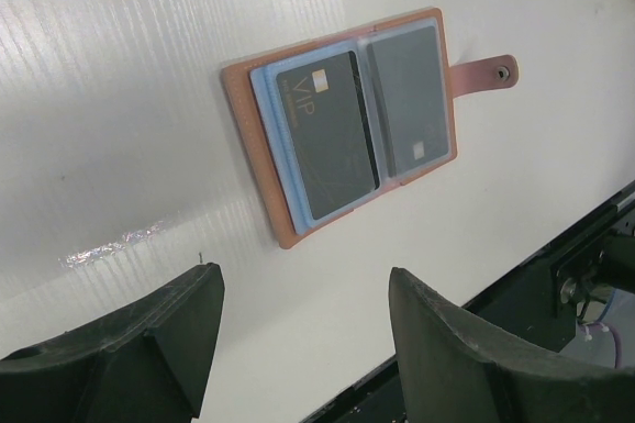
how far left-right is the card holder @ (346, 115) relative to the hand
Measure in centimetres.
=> 2.0 centimetres to the right
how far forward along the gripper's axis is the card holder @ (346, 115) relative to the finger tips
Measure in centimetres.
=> 12.7 centimetres
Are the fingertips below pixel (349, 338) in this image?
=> no
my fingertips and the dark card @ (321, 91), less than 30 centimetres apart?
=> yes
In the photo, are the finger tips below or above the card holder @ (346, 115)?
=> below
